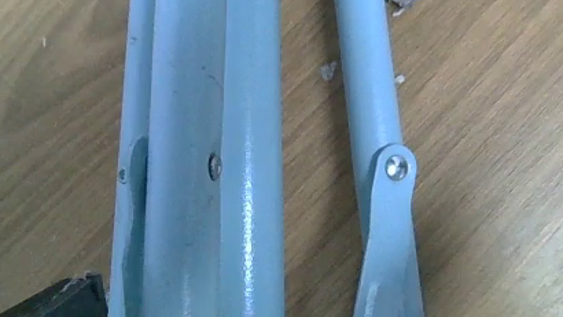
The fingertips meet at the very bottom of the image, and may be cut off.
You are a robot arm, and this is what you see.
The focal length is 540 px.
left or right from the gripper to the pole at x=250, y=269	Left.
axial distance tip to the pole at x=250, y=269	18 mm.
